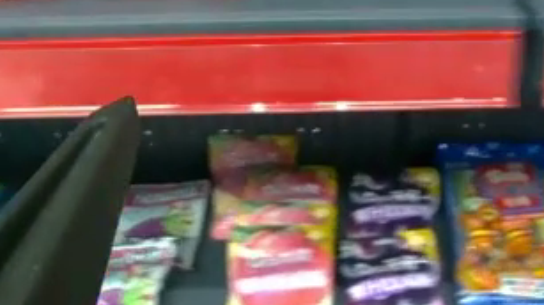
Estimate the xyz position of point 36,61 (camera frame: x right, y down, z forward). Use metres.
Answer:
(-0.119, -0.046, 0.310)

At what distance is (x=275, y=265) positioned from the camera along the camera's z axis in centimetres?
63.7

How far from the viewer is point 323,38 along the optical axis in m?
0.296

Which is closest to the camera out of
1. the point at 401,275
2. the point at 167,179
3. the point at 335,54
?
the point at 335,54

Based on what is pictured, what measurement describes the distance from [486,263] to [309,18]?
1.410 feet

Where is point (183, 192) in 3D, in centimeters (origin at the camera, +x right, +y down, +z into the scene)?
(-10.9, 5.0, 74.7)

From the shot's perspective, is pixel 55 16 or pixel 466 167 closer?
pixel 55 16

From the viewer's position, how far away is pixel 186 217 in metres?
0.718

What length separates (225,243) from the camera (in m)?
0.700

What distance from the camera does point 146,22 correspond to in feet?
1.002

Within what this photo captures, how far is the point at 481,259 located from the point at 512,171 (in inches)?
5.36

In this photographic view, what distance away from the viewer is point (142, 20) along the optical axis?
1.004 ft

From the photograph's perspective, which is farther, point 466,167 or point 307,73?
point 466,167

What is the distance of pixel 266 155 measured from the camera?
0.759 m

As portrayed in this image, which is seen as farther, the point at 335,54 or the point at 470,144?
the point at 470,144

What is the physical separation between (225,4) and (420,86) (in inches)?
4.37

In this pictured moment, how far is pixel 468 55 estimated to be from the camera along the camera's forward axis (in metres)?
0.292

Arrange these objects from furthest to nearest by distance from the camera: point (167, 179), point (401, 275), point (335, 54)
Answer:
point (167, 179) > point (401, 275) > point (335, 54)

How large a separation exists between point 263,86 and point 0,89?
0.136 metres

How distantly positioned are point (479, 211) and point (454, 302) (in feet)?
0.370

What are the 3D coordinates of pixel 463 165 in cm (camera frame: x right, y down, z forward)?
(23.6, 1.7, 71.0)

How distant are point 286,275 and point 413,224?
164 millimetres

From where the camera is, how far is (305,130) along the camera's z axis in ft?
2.441
